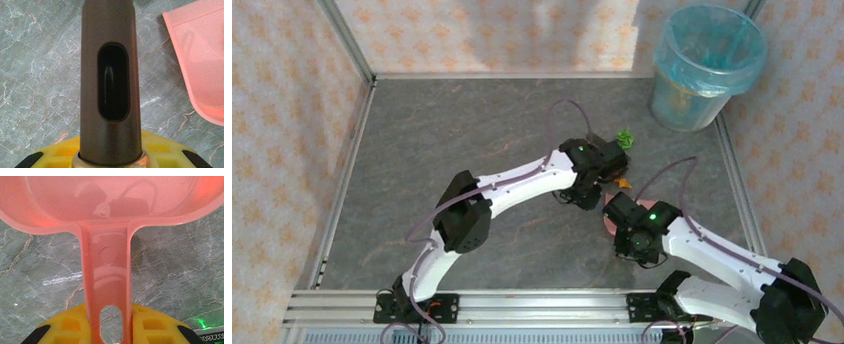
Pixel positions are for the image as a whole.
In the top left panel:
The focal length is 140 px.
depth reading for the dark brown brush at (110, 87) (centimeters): 5.9
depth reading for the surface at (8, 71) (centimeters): 16.3
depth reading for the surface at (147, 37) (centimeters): 14.6
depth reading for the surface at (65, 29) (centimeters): 14.8
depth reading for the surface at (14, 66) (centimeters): 16.1
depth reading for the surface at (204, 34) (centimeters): 14.3
